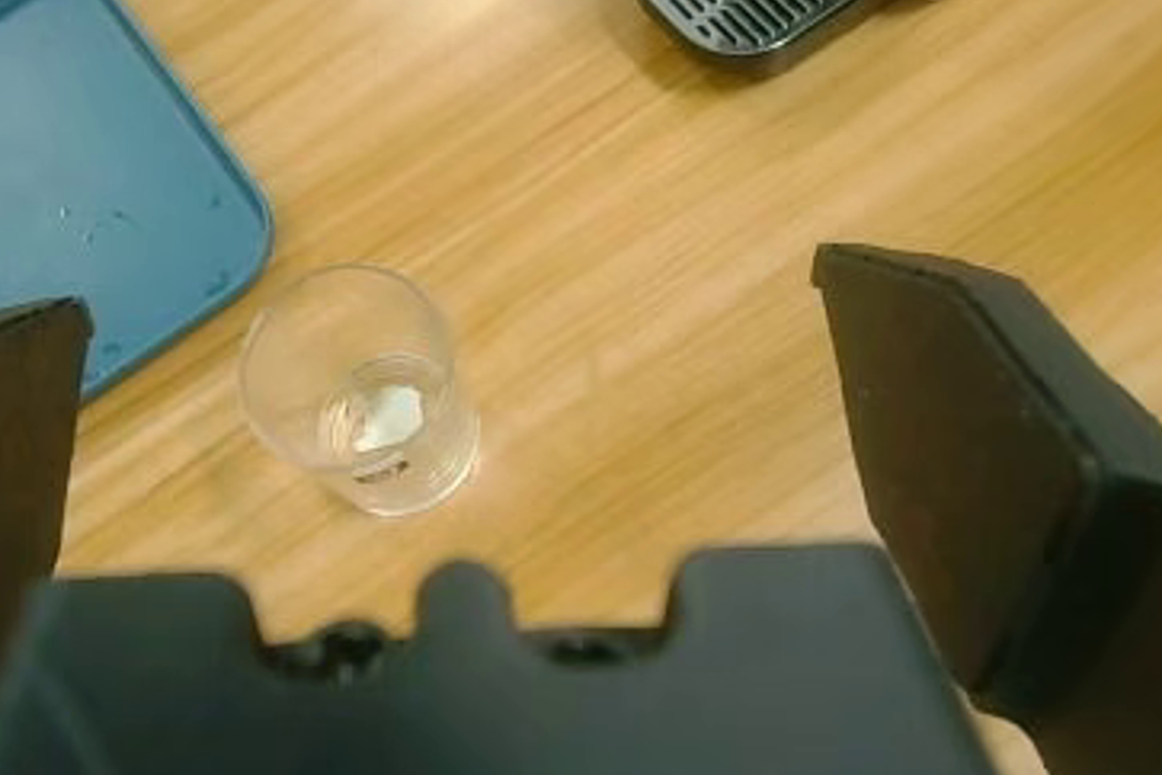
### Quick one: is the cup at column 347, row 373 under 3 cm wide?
No.

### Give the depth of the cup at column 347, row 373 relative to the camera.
About 39.0 cm.

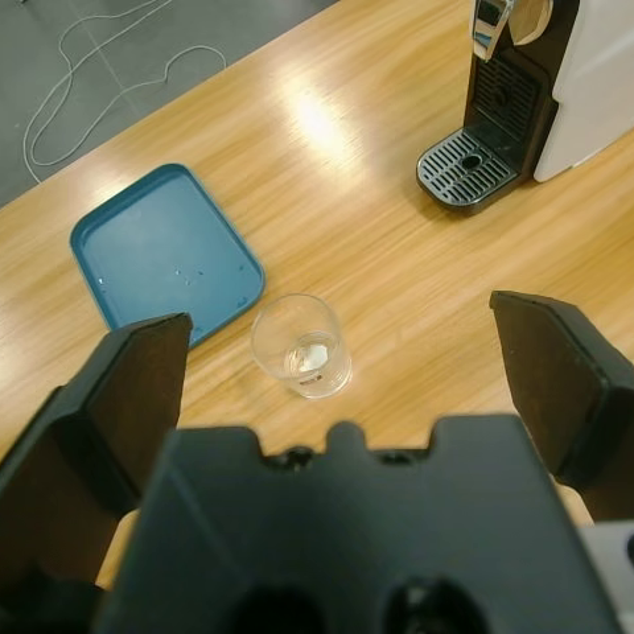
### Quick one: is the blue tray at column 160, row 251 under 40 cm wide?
Yes.

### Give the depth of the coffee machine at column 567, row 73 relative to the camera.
About 27.9 cm.

